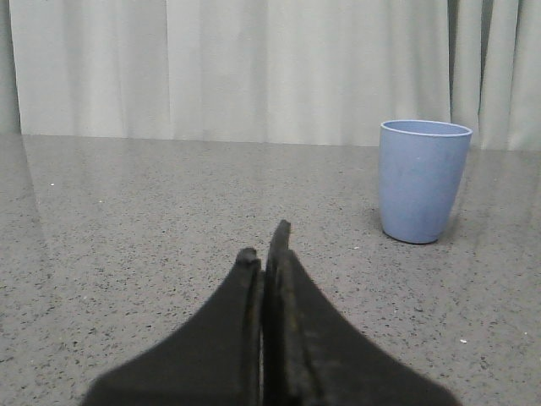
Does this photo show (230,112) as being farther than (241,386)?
Yes

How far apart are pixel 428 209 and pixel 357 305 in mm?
128

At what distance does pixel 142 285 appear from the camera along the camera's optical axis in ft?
1.021

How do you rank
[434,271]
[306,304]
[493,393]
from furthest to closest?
[434,271] → [493,393] → [306,304]

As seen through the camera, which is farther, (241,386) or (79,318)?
(79,318)

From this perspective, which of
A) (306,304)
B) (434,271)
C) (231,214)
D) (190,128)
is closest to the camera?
(306,304)

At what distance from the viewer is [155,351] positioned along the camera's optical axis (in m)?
0.065

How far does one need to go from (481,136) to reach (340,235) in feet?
1.682

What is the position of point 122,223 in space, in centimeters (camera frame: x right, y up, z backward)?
(-15.1, -4.0, -42.2)

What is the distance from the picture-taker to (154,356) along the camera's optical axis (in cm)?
6.3

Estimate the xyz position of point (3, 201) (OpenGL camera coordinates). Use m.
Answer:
(-0.302, -0.020, -0.473)

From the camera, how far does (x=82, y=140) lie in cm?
77.2

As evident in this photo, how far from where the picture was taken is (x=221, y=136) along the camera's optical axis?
79.2 centimetres

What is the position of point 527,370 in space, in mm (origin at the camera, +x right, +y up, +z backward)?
(146, -105, -236)

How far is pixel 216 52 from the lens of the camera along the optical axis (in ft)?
2.436

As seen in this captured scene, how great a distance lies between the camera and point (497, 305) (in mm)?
297

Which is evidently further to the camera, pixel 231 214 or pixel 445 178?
pixel 231 214

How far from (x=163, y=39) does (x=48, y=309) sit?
0.570 meters

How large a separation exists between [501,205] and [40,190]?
0.558m

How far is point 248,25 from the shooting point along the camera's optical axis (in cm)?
73.1

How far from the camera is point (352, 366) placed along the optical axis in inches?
2.51

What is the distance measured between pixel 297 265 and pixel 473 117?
0.769 m

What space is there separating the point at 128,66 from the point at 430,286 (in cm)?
64.7
